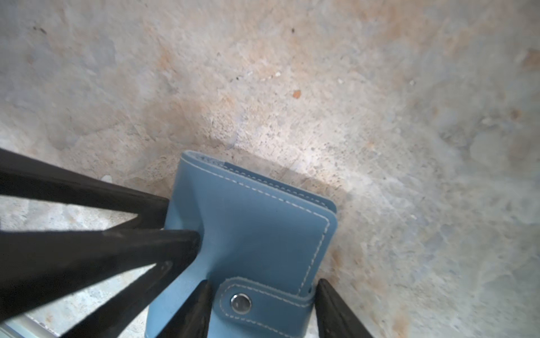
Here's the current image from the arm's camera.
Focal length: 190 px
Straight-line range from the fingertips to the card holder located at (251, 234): 0.032 m.
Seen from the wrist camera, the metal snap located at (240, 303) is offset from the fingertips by 0.008 m to the left.
